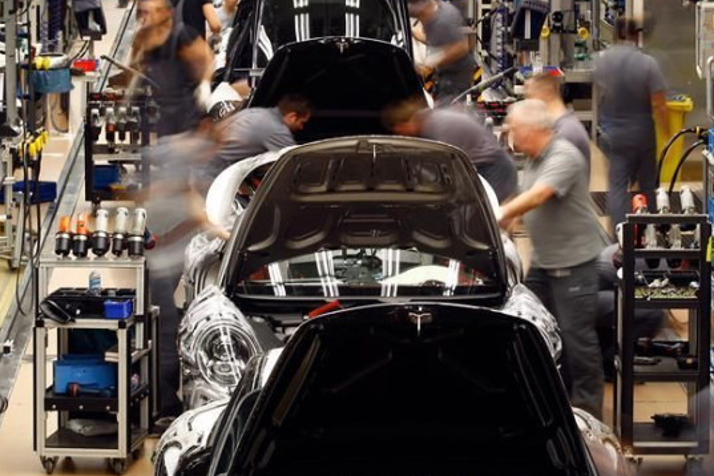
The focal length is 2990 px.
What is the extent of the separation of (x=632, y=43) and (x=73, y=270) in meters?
3.90

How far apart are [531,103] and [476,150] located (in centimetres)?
229

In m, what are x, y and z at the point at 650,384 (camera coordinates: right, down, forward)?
(1.54, 0.77, 15.67)

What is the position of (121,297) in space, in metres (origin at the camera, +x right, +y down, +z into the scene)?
(-1.08, 0.27, 13.66)

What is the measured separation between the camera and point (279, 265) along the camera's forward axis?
13.0m

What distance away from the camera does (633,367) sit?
13596 millimetres

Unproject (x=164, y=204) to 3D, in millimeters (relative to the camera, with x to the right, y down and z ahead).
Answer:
(-949, -167, 14695)

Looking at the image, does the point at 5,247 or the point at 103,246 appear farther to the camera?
the point at 5,247

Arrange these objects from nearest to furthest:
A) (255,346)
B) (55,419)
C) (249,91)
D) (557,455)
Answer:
(557,455)
(255,346)
(55,419)
(249,91)

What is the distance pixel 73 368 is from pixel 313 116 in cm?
442

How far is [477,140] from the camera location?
1586 cm

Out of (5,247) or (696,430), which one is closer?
(696,430)

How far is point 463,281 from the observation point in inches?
508

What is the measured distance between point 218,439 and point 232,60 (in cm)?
1185

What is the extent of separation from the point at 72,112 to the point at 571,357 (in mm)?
14228

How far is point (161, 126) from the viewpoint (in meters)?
18.1

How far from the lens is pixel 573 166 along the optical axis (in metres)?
13.5

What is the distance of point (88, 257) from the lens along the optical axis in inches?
542

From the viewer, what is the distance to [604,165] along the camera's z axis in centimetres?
2329

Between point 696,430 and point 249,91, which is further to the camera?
point 249,91

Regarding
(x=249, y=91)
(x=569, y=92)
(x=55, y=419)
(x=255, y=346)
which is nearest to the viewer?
(x=255, y=346)

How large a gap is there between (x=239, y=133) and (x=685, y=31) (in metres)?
7.70

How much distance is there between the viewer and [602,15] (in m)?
26.2
